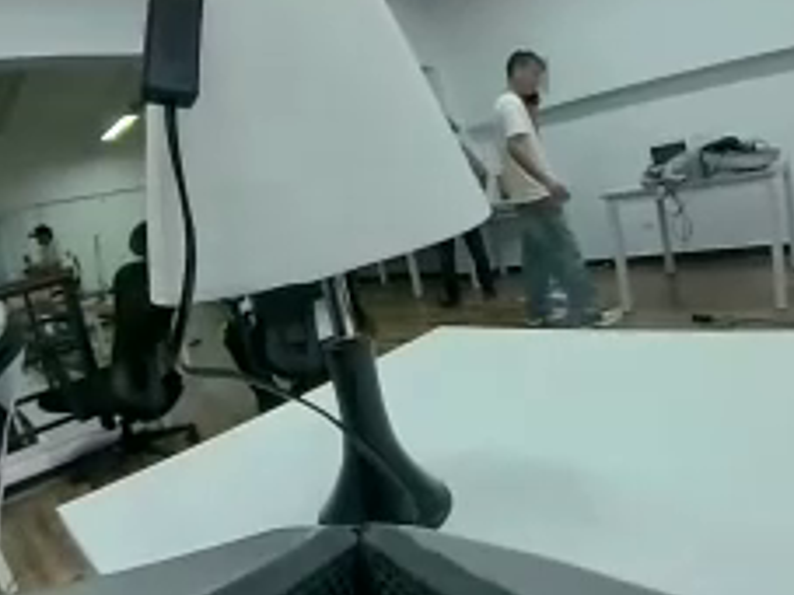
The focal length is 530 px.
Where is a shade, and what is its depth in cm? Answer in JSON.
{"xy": [323, 148], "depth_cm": 24.2}
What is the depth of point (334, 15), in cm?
25.5
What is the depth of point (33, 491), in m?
2.28
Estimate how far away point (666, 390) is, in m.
0.45
